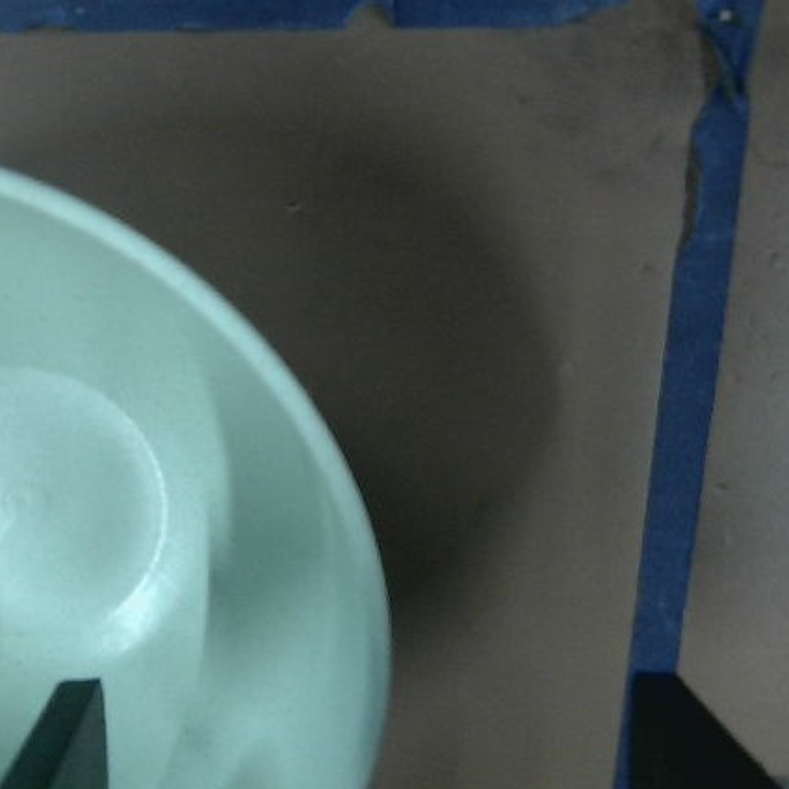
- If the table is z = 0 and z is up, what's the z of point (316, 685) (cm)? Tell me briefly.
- Measured up from the table, point (316, 685) is at 4.0 centimeters.
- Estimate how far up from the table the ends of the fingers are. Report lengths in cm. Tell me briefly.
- To bring its tips level with the table, the hand must descend 1.5 centimeters.
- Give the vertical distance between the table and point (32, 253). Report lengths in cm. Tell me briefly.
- Measured up from the table, point (32, 253) is at 2.2 centimeters.
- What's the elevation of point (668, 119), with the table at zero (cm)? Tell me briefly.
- Point (668, 119) is 0.0 centimeters above the table.
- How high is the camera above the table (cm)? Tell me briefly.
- The camera is 15.4 centimeters above the table.
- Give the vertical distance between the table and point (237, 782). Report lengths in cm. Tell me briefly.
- Measured up from the table, point (237, 782) is at 3.4 centimeters.
